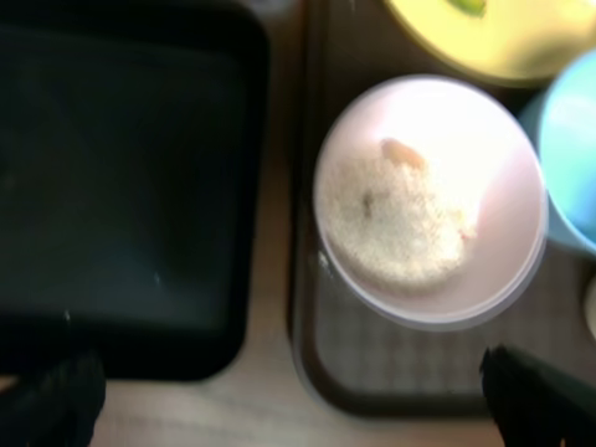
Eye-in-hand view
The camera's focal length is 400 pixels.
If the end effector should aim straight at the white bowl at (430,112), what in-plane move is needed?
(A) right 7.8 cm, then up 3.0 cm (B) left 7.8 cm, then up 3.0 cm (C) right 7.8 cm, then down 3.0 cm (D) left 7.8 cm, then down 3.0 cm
(A) right 7.8 cm, then up 3.0 cm
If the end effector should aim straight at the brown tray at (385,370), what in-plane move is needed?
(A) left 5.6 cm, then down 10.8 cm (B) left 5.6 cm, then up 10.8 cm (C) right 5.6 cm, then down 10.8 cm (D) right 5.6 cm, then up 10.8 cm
(C) right 5.6 cm, then down 10.8 cm
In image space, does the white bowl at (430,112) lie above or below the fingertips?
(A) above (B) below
(A) above
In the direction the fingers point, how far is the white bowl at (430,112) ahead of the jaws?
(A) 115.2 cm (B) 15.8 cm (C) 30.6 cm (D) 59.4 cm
(B) 15.8 cm
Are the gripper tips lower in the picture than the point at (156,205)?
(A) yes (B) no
(A) yes
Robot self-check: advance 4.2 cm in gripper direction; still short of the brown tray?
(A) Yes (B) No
(A) Yes
